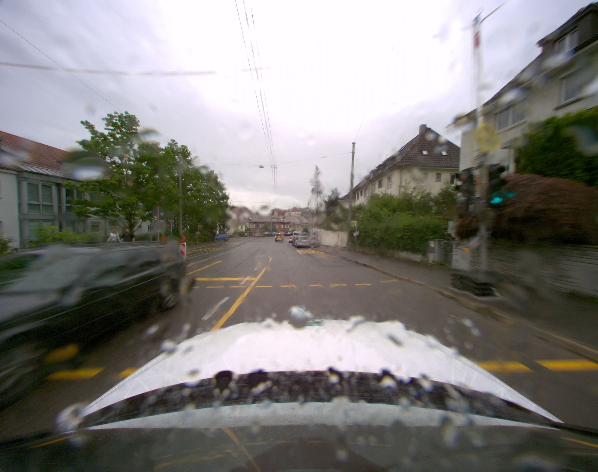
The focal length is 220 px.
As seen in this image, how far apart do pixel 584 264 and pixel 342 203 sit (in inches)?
1879

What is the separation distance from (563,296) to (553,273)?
29.6 inches

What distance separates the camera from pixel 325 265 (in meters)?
11.7

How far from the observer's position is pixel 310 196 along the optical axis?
4607cm

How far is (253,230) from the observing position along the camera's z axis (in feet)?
242

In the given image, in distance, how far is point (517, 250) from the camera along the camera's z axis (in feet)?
20.6

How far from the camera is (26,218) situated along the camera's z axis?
1592 centimetres

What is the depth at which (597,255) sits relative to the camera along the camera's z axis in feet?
15.3

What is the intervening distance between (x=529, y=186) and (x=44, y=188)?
92.2 ft

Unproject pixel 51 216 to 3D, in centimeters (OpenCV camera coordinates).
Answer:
(-1976, -143, 1756)

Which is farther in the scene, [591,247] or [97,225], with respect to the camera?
[97,225]

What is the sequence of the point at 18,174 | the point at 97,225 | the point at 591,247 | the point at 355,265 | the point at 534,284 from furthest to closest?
the point at 97,225 → the point at 18,174 → the point at 355,265 → the point at 534,284 → the point at 591,247

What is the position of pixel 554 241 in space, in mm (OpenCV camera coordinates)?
(5616, 146, 5000)

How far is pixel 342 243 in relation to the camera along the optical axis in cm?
2511

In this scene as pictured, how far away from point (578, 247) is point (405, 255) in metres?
7.41

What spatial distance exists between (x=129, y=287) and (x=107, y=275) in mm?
667

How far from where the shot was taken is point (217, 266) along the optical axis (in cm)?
1194

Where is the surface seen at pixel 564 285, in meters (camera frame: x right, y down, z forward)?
(6.07, 1.16, 5.20)

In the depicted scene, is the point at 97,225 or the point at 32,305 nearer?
the point at 32,305

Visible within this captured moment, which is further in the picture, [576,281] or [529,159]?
[529,159]

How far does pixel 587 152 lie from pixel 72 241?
21233mm

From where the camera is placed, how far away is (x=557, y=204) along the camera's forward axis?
4.97 meters

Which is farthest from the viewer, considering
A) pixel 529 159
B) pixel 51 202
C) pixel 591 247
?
pixel 51 202
